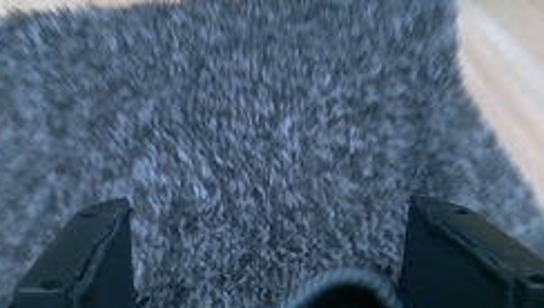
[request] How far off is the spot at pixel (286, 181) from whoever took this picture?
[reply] around 13 cm
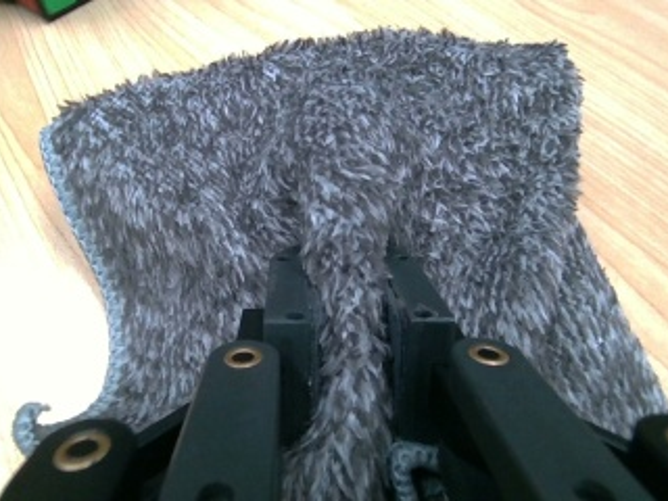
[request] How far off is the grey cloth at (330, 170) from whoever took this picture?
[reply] around 11 cm
